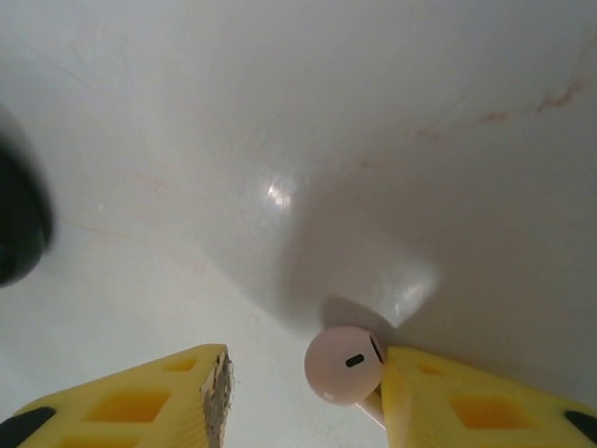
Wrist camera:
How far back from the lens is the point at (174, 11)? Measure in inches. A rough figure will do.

I'd estimate 3 inches.

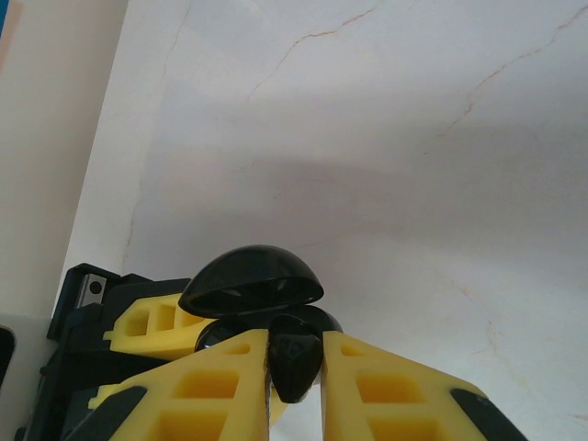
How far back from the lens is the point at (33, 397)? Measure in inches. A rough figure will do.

I'd estimate 6 inches.

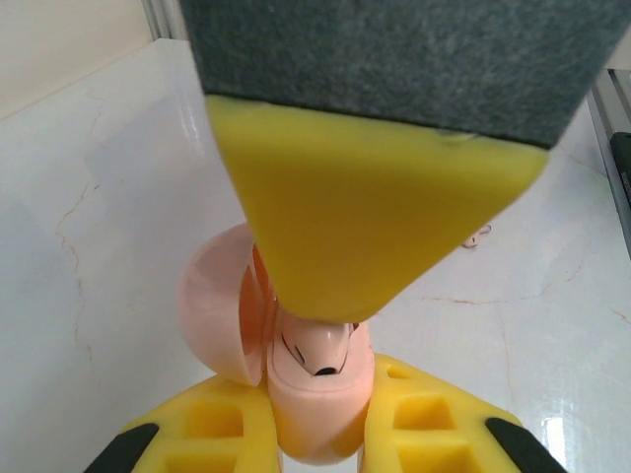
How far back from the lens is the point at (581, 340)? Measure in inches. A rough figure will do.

I'd estimate 10 inches.

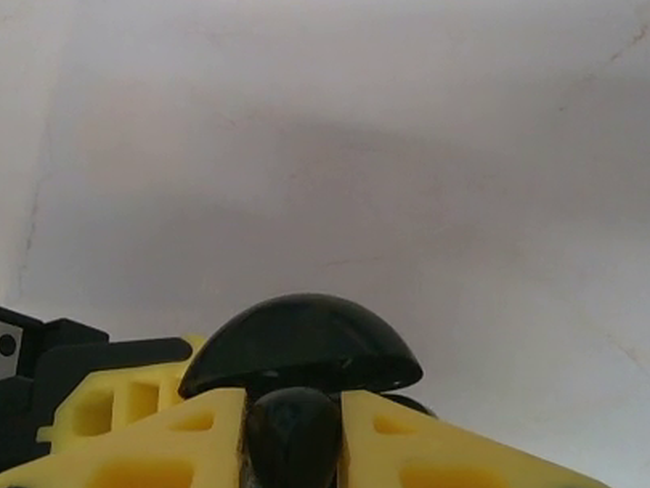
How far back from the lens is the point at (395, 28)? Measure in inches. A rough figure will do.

I'd estimate 10 inches.

